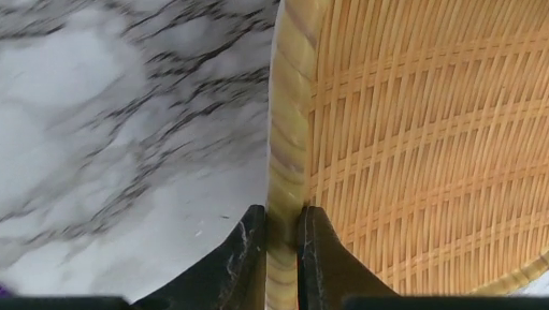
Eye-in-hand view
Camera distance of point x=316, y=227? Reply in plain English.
I'd say 11.9 cm.
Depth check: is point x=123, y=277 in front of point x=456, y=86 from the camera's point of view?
No
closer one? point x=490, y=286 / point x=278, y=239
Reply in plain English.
Point x=278, y=239.
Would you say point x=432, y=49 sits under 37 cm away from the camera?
Yes
